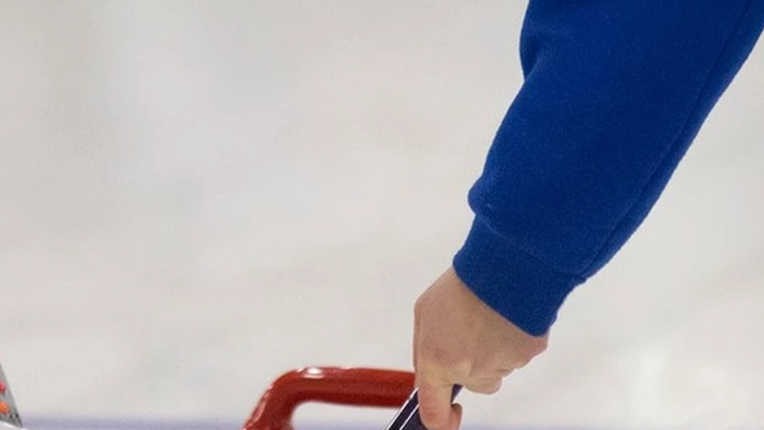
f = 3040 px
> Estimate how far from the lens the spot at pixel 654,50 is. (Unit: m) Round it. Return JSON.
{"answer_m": 2.00}
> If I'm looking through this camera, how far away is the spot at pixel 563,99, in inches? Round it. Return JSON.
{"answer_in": 79}
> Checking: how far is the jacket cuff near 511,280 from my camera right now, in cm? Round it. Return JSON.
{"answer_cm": 206}
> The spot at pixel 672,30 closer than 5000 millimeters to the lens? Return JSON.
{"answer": true}
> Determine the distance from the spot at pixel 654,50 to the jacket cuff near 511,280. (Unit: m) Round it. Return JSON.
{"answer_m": 0.19}
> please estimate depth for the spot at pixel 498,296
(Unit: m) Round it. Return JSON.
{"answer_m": 2.07}
